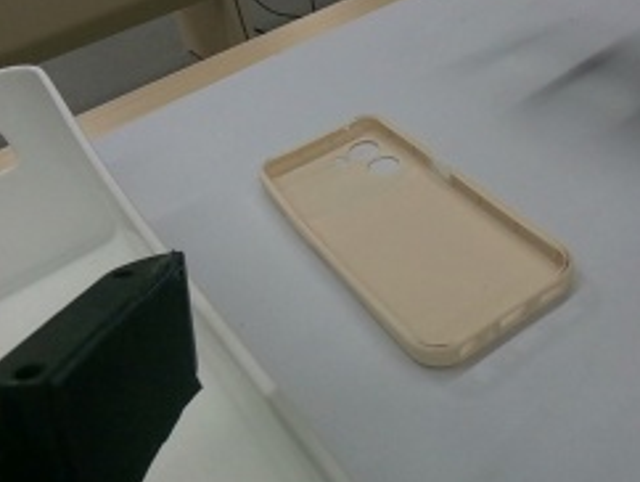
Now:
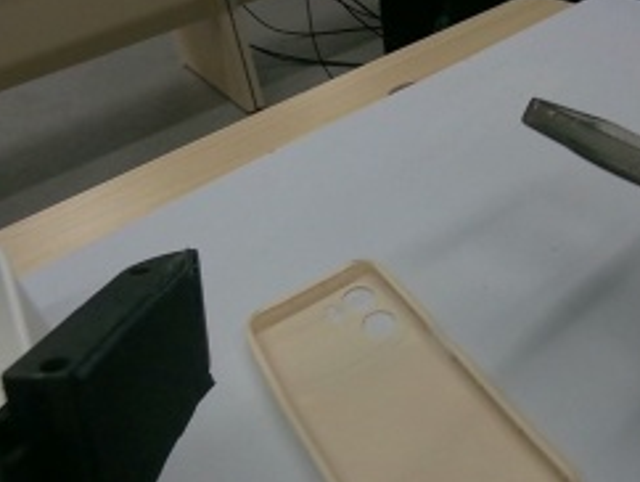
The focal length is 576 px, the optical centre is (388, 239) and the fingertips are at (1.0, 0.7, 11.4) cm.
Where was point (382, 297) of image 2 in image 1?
[385, 147]
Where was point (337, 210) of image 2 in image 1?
[340, 89]
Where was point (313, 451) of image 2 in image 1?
[328, 253]
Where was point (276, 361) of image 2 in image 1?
[291, 197]
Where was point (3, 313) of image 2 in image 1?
[45, 138]
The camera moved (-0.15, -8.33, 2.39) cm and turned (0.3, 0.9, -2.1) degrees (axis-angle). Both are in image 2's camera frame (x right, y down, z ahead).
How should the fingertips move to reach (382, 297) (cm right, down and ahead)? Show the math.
Match in image 1: (385, 147)
Lens distortion: small
Corrected for the turn = (385, 147) rotated by (-0.3, -0.9, 2.1) degrees = (379, 150)
Shift in y = 150 - 297 = -147 px
Pixels from centre = 150 - 239 = -89 px
Depth = (focal length * move down - pixels from centre * move ahead) / shift = (576 * (-8.33) - (-89) * 2.39) / (-147) = (-4798.08 - (-212.71)) / (-147) = -4585.37 / (-147) = 31.2 cm
Right of the camera = (x - centre x) * depth / focal length = (382 - 388) * 31.2 / 576 = -0.3 cm
Down from the camera = (y - centre y) * depth / focal length = (297 - 239) * 31.2 / 576 = 3.1 cm
Offset = (right, down, depth) - fingertips = (-0.3, 3.1, 31.2) - (1.0, 0.7, 11.4) = (-1.3, 2.4, 19.8) cm
Between the fingers? no
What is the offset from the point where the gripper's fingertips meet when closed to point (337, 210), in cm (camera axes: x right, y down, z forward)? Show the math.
Match in image 1: (340, 89)
Lens distortion: small
Corrected for the turn = (340, 89) rotated by (-0.3, -0.9, 2.1) degrees = (336, 90)
Shift in y = 90 - 210 = -120 px
Pixels from centre = 90 - 239 = -149 px
Depth = (focal length * move down - pixels from centre * move ahead) / shift = (576 * (-8.33) - (-149) * 2.39) / (-120) = (-4798.08 - (-356.11)) / (-120) = -4441.97 / (-120) = 37.0 cm
Right of the camera = (x - centre x) * depth / focal length = (337 - 388) * 37.0 / 576 = -3.3 cm
Down from the camera = (y - centre y) * depth / focal length = (210 - 239) * 37.0 / 576 = -1.9 cm
Offset = (right, down, depth) - fingertips = (-3.3, -1.9, 37.0) - (1.0, 0.7, 11.4) = (-4.3, -2.6, 25.6) cm
Between the fingers? no
